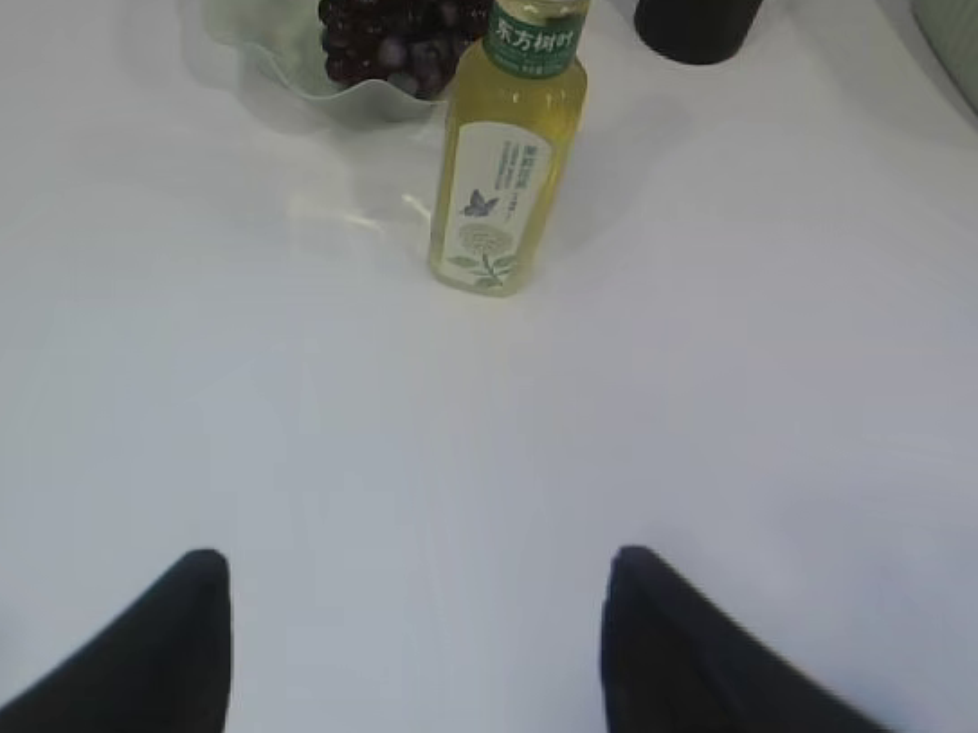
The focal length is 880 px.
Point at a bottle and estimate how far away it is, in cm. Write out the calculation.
Position in the image: (519, 89)
Edges: (450, 114), (571, 141)
Span in the image = sqrt((571 - 450)^2 + (141 - 114)^2) = 124 px
Actual span ≈ 5.2 cm
Distance = focal length * actual span / span in the image = 880 * 5.2 / 124 = 36.9 cm
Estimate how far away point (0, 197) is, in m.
0.48
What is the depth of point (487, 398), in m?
0.44
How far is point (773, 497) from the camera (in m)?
0.42
